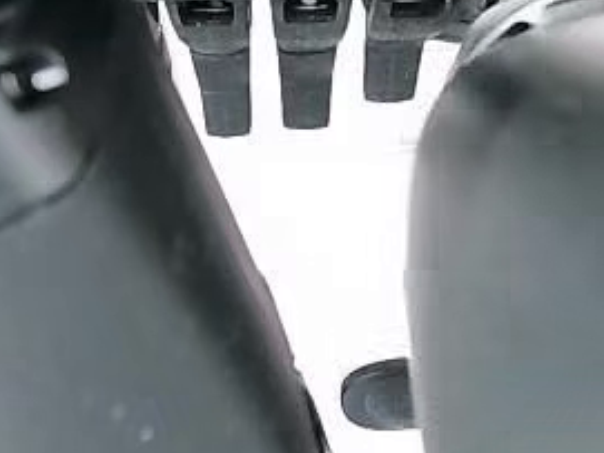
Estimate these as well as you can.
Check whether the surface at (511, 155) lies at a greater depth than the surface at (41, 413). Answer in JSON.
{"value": true}
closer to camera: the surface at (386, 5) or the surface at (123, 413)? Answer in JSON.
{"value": "surface at (123, 413)"}
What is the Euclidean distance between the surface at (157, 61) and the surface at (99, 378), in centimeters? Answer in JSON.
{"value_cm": 3.0}
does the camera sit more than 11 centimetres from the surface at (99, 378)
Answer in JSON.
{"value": false}
